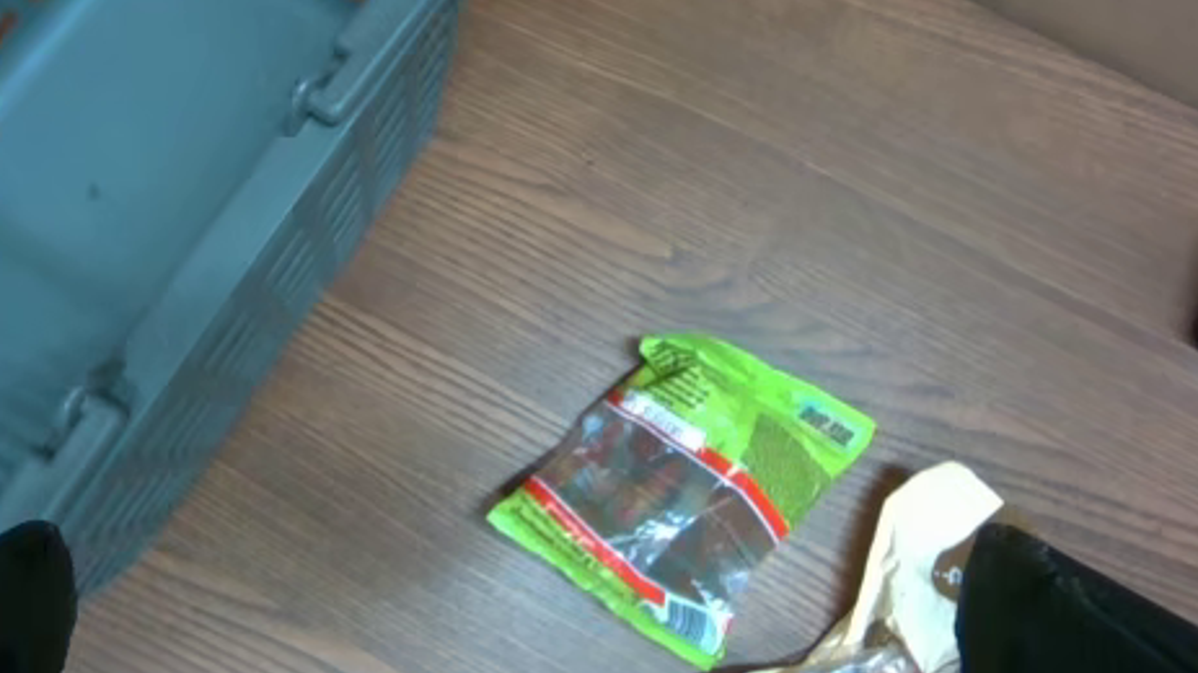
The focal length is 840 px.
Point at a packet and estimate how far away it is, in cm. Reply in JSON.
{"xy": [697, 462], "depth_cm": 44.0}
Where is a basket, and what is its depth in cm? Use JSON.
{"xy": [65, 42], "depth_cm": 50.0}
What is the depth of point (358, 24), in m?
0.217
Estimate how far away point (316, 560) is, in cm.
46.1
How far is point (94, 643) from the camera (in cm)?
44.6
